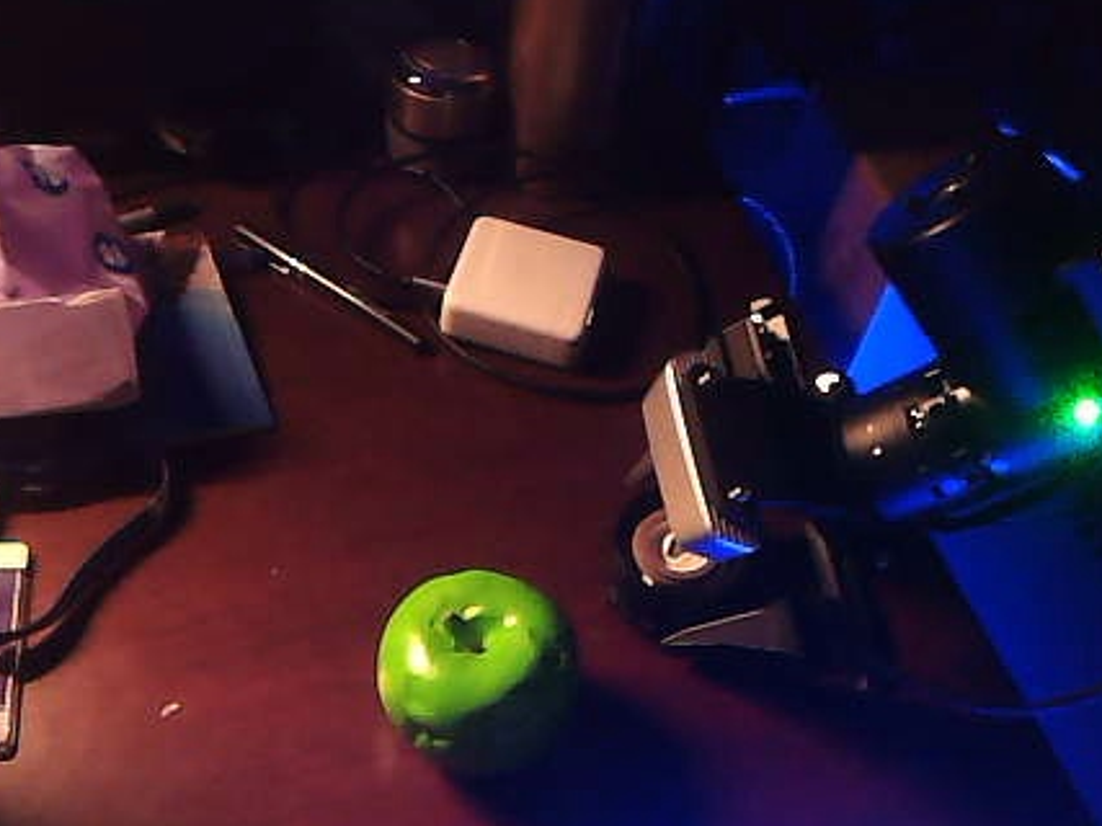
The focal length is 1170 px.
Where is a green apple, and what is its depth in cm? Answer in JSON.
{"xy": [478, 651], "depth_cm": 44.9}
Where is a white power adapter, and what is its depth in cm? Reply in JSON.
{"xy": [522, 282], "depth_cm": 63.9}
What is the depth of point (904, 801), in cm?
50.6
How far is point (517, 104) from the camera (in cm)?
70.2
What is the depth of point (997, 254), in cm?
38.8
